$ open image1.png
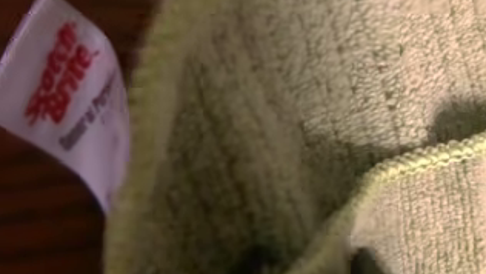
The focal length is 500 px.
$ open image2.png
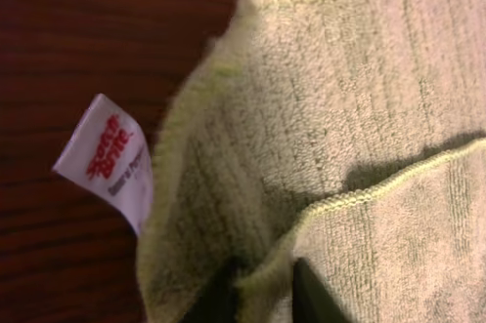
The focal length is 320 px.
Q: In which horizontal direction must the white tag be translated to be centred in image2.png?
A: right
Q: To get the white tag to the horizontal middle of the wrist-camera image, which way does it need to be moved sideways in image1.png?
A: right
